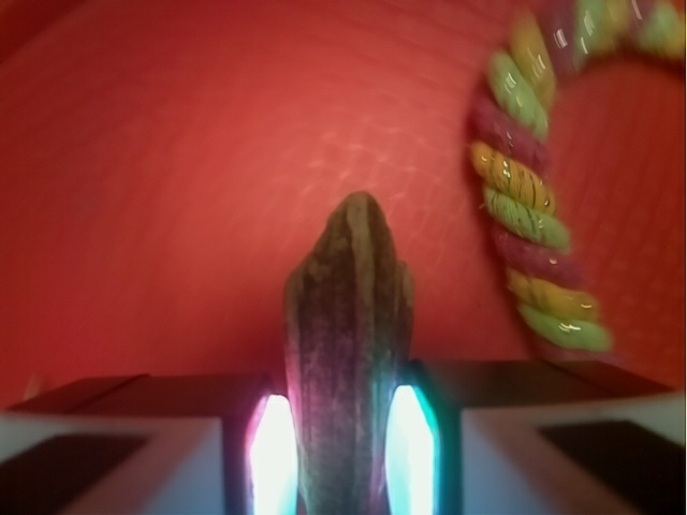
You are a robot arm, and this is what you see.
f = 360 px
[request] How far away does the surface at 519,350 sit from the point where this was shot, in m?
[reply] It's roughly 0.102m from the lens.
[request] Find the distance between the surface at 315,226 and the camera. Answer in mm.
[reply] Estimated at 100mm.
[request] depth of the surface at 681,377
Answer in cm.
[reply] About 10.1cm.
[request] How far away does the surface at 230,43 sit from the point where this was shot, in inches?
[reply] I'd say 3.7in.
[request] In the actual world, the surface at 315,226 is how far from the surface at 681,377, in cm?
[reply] Roughly 12.8cm in a straight line.
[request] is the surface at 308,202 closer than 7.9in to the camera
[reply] yes
